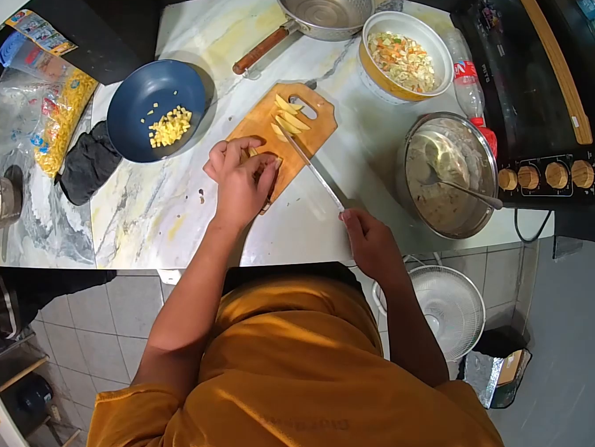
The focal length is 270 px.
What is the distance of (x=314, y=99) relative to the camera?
0.446m

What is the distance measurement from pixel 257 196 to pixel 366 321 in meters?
0.275

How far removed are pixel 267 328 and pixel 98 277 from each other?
46.39 inches

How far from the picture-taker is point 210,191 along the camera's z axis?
45.8cm

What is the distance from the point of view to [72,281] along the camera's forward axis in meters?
0.786

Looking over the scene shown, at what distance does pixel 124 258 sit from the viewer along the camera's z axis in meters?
0.452

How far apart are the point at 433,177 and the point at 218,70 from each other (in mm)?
453

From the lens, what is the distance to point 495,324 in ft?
4.898

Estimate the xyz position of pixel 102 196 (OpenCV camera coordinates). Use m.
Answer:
(-0.389, -0.059, 0.441)

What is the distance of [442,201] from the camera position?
1.541 feet

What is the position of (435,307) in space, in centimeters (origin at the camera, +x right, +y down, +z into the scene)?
(62.1, 36.5, 105.6)

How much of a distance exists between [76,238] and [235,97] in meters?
0.445

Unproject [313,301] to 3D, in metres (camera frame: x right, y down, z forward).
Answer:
(0.025, 0.118, 0.403)

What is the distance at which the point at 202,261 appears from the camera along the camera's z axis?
0.371 m

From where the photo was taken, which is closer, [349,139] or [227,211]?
[227,211]

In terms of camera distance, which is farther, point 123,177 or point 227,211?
point 123,177

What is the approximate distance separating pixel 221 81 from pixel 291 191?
0.247 metres

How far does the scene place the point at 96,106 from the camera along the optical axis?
426 millimetres

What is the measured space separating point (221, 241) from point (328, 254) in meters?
0.192

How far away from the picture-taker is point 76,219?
1.439 ft
